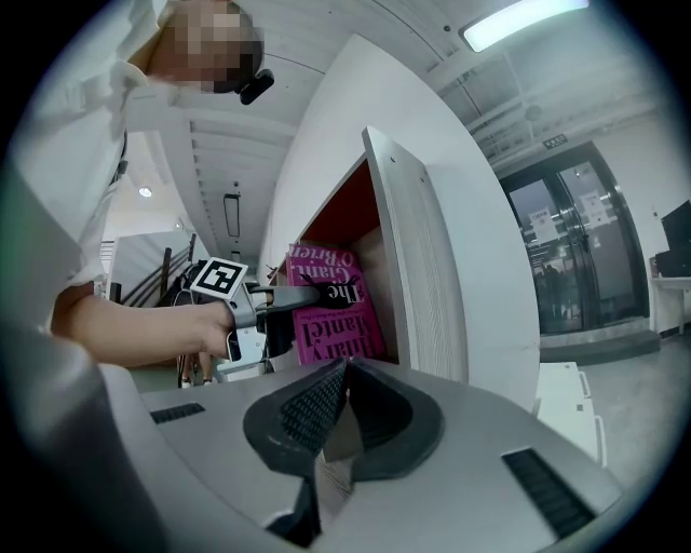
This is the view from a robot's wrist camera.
distance from camera to the book seen at [328, 308] - 286 millimeters
sensor-to-shelf seen at [416, 270] distance - 137 millimeters
the spot at pixel [446, 179] distance to camera - 206 millimeters
the spot at pixel [257, 152] depth (from camera) - 1472 millimeters
the spot at pixel [278, 246] camera range - 1418 millimeters
estimated depth of the spot at pixel [481, 376] - 160 millimeters
the spot at pixel [243, 287] observed depth - 200 millimeters
